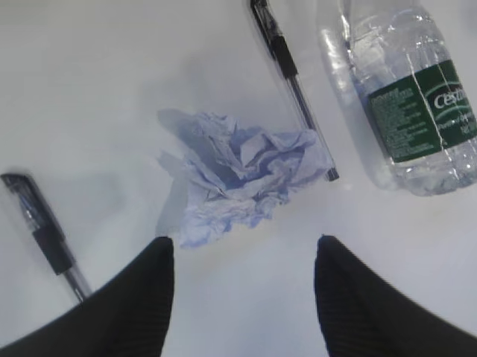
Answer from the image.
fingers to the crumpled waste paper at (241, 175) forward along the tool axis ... 11 cm.
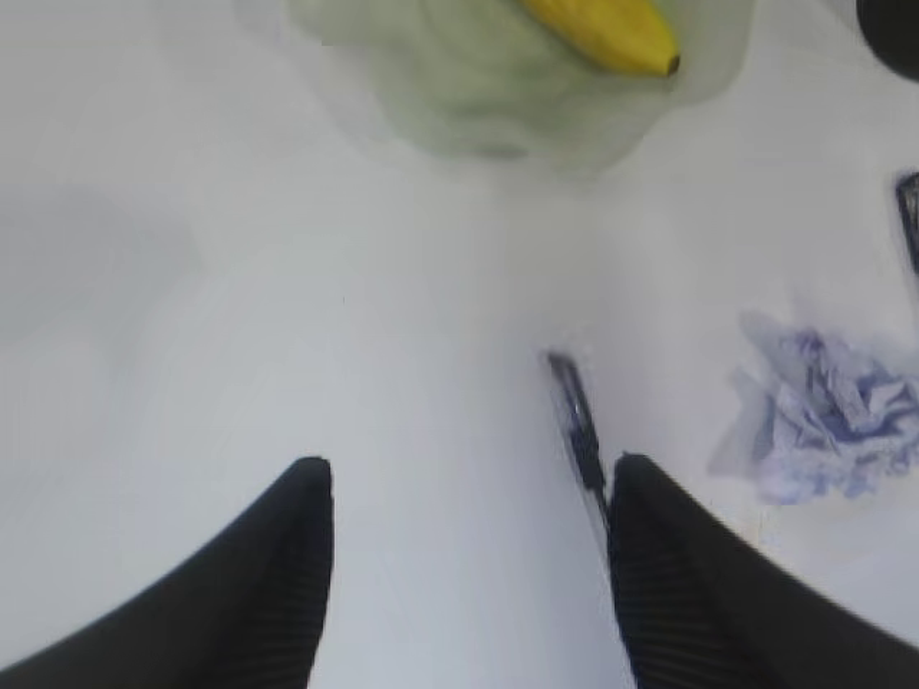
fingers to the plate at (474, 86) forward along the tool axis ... 27 cm.
